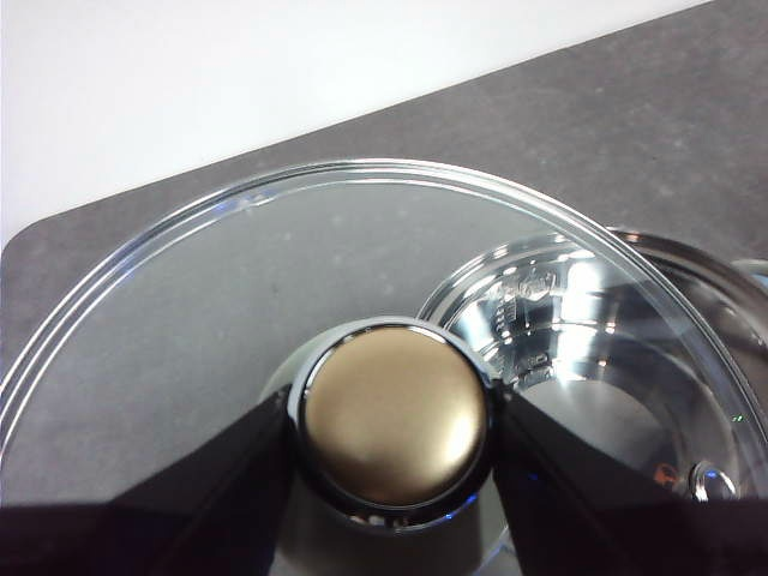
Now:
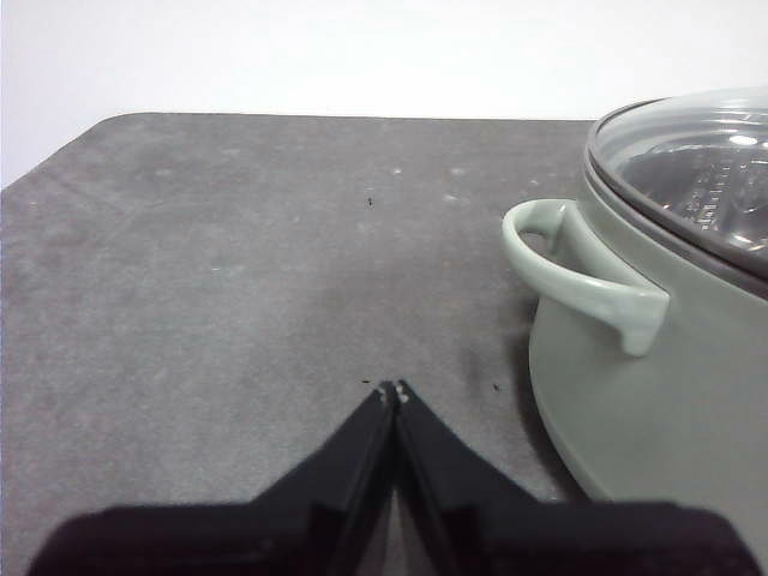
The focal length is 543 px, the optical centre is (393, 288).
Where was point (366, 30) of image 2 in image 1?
[217, 95]
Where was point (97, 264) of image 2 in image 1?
[92, 447]
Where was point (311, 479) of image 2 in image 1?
on the gripper
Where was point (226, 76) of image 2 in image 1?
[105, 174]
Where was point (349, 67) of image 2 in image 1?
[215, 129]
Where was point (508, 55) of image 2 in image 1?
[353, 73]
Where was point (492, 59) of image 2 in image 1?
[341, 80]
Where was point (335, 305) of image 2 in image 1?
hidden
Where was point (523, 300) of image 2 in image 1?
hidden
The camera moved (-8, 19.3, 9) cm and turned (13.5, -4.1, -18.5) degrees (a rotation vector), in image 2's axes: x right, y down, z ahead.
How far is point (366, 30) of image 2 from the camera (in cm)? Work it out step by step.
Match in image 1: (217, 95)
Lens distortion: small
With the camera's turn undone = (217, 95) rotated by (-13.5, 4.1, 18.5) degrees = (313, 195)
Parallax in y = 195 − 30 = 165 px
Pixels from centre = 195 − 288 = -93 px
Depth = (focal length × move down − pixels from centre × move ahead) / parallax = (543 × 19.3 − (-93) × 9) / 165 = (10479.9 − (-837)) / 165 = 11316.9 / 165 = 68.6 cm
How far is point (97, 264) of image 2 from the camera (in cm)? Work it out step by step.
Match in image 1: (92, 447)
Lens distortion: small
With the camera's turn undone = (92, 447) rotated by (-13.5, 4.1, 18.5) degrees = (63, 480)
Parallax in y = 480 − 264 = 216 px
Pixels from centre = 480 − 288 = 192 px
Depth = (focal length × move down − pixels from centre × move ahead) / parallax = (543 × 19.3 − 192 × 9) / 216 = (10479.9 − 1728) / 216 = 8751.9 / 216 = 40.5 cm
